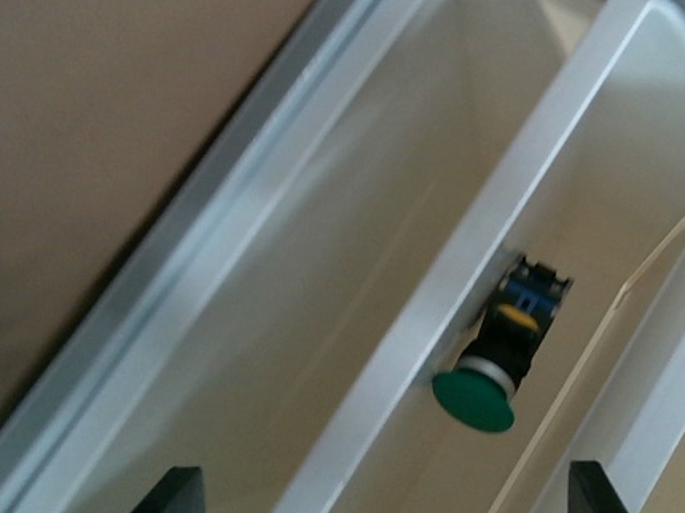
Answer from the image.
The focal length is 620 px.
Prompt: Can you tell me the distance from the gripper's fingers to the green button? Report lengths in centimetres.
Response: Something like 12.2 cm.

